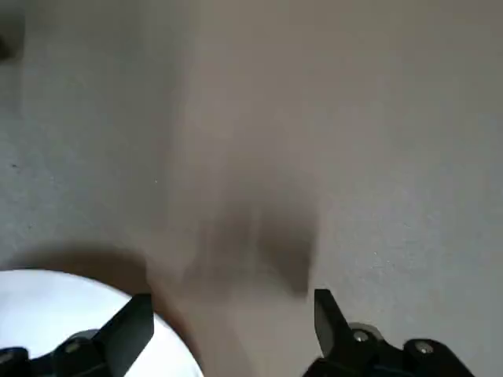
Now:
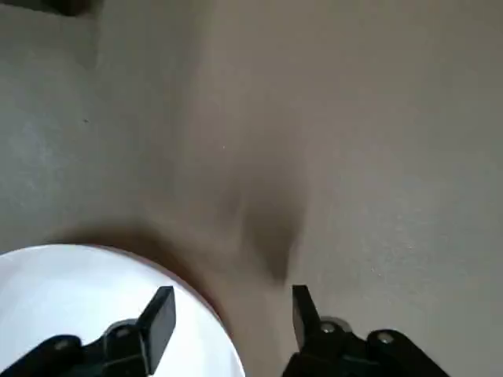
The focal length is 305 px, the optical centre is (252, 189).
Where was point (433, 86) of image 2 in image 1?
[357, 105]
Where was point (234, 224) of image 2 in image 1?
[175, 258]
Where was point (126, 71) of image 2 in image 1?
[52, 113]
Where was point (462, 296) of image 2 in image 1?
[417, 313]
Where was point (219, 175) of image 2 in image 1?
[155, 209]
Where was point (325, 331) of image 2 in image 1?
on the gripper
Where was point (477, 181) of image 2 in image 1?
[413, 194]
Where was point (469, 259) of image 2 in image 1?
[418, 274]
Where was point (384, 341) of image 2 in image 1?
on the gripper
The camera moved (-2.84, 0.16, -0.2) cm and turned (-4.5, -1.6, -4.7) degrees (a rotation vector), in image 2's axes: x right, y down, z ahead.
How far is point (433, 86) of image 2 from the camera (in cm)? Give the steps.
Same point in image 1: (357, 105)
Lens distortion: small
Corrected for the turn = (357, 105) rotated by (4.5, 1.6, 4.7) degrees = (377, 87)
Disparity in x = 377 - 433 = -56 px
Pixels from centre = 377 - 252 = 125 px
Depth = (focal length * move right - pixels from centre * move ahead) / disparity = (305 * (-2.84) - 125 * (-0.2)) / (-56) = (-866.2 - (-25)) / (-56) = -841.2 / (-56) = 15.0 cm
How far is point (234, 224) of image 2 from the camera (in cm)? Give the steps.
Same point in image 1: (175, 258)
Lens distortion: small
Corrected for the turn = (175, 258) rotated by (4.5, 1.6, 4.7) degrees = (181, 227)
Disparity in x = 181 - 234 = -53 px
Pixels from centre = 181 - 252 = -71 px
Depth = (focal length * move right - pixels from centre * move ahead) / disparity = (305 * (-2.84) - (-71) * (-0.2)) / (-53) = (-866.2 - 14.2) / (-53) = -880.4 / (-53) = 16.6 cm
